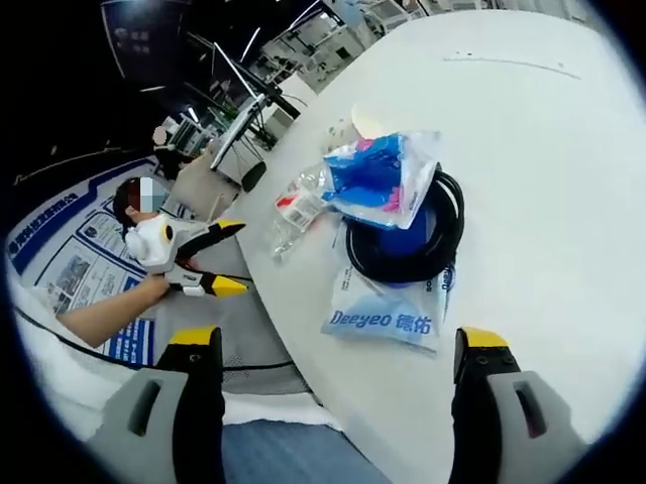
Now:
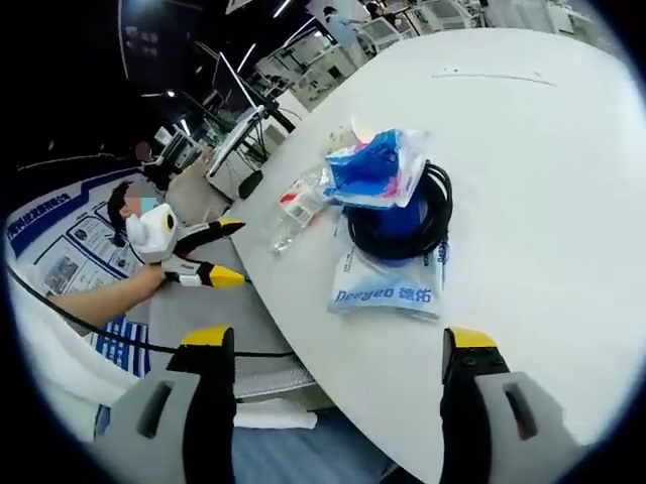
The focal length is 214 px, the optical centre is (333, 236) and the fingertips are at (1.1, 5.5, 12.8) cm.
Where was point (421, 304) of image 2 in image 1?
[419, 336]
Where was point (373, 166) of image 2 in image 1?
[375, 171]
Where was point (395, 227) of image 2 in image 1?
[396, 245]
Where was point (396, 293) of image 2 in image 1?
[393, 322]
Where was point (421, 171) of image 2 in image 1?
[429, 182]
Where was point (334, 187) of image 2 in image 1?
[333, 190]
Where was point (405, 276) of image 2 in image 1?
[405, 300]
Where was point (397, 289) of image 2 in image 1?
[395, 317]
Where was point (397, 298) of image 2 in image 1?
[393, 328]
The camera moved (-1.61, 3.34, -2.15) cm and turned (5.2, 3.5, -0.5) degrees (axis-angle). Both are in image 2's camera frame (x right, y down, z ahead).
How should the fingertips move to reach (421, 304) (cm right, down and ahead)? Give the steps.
In image 1: (419, 336)
Lens distortion: too large to triangulate
Depth by eye ≈ 15.5 cm
Right of the camera ≈ 7.0 cm
Down from the camera ≈ 5.4 cm
From the fingertips = (right, down, depth) − fingertips = (7.0, 5.4, 15.5) − (1.1, 5.5, 12.8) = (5.9, -0.1, 2.7) cm
Would closing now pinch that exact spot? no
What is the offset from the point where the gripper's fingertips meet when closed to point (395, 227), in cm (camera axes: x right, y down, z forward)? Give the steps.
In image 1: (396, 245)
Lens distortion: small
Without the rotation = (396, 245) rotated by (-5.2, -3.5, 0.5) degrees = (382, 265)
Parallax in y = 265 − 227 = 38 px
Pixels from centre = 265 − 236 = 29 px
Depth = (focal length × move down − pixels from centre × move ahead) ÷ parallax = (214 × 3.34 − 29 × (-2.15)) ÷ 38 = (714.76 − (-62.35)) ÷ 38 = 777.11 ÷ 38 = 20.5 cm
Right of the camera = (x − centre x) × depth ÷ focal length = (395 − 333) × 20.5 ÷ 214 = 5.9 cm
Down from the camera = (y − centre y) × depth ÷ focal length = (227 − 236) × 20.5 ÷ 214 = -0.9 cm
From the fingertips = (right, down, depth) − fingertips = (5.9, -0.9, 20.5) − (1.1, 5.5, 12.8) = (4.8, -6.4, 7.7) cm
Would closing now pinch that exact spot? no
